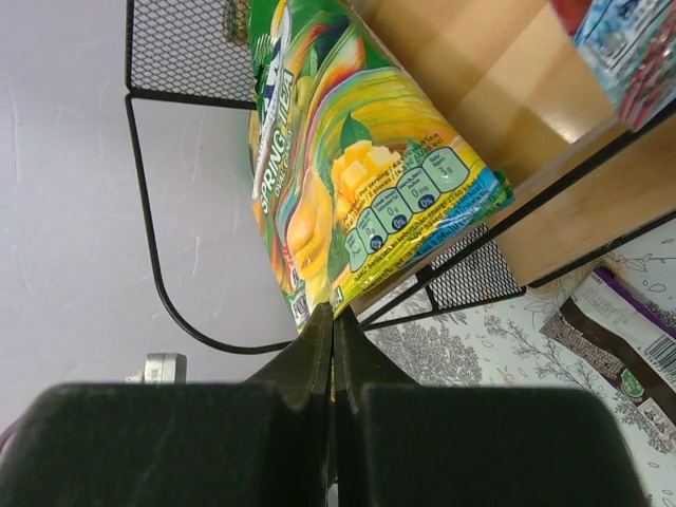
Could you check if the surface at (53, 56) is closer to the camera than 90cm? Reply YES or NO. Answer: YES
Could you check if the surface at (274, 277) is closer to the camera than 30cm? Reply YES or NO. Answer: NO
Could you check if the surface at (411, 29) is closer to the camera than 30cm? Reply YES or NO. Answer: YES
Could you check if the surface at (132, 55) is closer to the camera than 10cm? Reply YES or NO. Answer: NO
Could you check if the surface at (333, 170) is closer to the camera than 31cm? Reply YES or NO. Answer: YES
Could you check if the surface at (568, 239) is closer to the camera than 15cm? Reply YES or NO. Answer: NO
